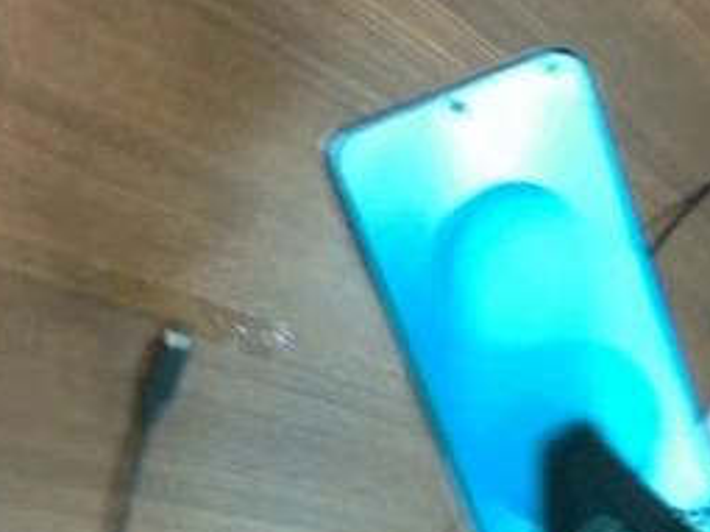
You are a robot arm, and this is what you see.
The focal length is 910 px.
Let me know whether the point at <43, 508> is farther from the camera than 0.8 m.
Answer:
No.
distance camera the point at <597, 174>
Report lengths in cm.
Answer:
20.5 cm.
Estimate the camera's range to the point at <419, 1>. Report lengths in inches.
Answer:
13.5 in.
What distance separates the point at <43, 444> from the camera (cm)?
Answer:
34.2 cm.
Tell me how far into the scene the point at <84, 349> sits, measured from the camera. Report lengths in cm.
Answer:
33.5 cm.
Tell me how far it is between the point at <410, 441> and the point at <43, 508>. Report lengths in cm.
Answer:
17.1 cm.
